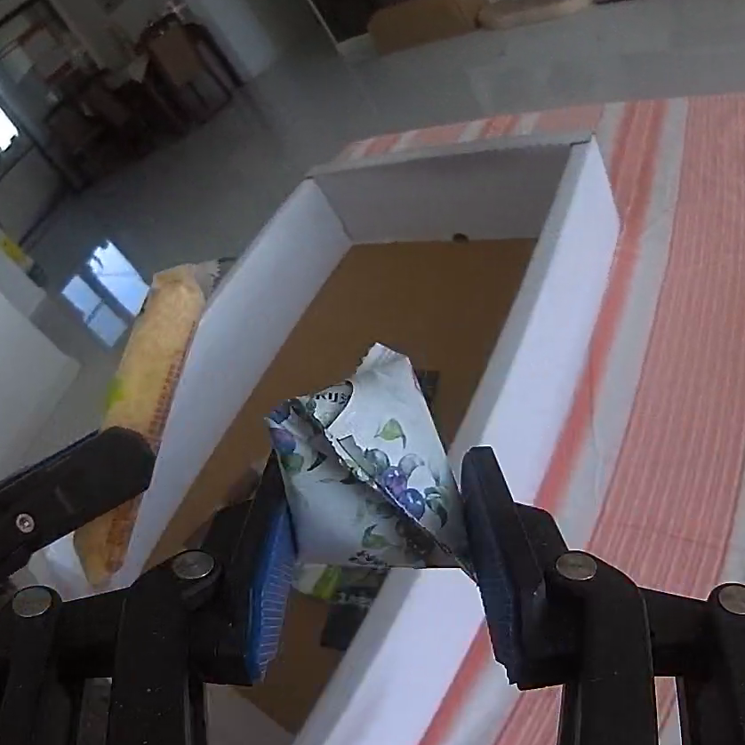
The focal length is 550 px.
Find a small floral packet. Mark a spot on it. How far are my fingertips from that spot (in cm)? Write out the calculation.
Where the fingertips would meet: pixel (381, 469), depth ~ 12.9 cm
Small floral packet: pixel (372, 491), depth ~ 10.2 cm
Forward = object depth - fingertip depth = 10.2 - 12.9 = -2.7 cm
Right of the fingertips ~ -0.2 cm
Down from the fingertips ~ -0.3 cm
Distance = sqrt(forward**2 + right**2 + down**2) = sqrt((-2.7)**2 + (-0.2)**2 + (-0.3)**2) = 2.7 cm
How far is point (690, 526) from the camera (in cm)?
26.0
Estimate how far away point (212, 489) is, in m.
0.454
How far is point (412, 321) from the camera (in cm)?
48.1
